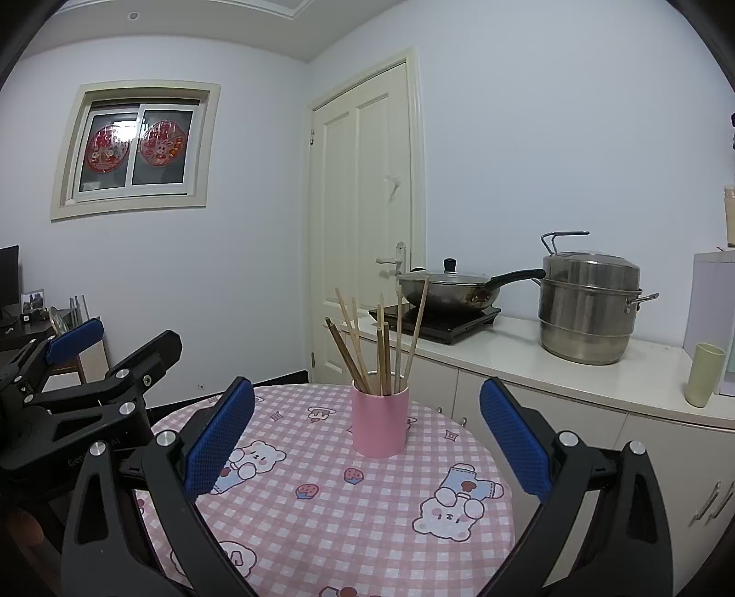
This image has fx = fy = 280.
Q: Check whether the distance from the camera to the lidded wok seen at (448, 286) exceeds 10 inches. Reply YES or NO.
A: YES.
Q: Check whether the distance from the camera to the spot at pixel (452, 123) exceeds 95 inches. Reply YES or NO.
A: NO.
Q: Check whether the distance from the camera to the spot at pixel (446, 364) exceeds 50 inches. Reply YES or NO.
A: NO.
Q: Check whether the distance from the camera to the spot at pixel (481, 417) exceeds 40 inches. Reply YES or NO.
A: NO.
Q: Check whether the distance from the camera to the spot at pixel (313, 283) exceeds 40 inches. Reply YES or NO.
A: YES.
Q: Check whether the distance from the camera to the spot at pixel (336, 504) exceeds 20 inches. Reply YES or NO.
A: NO.
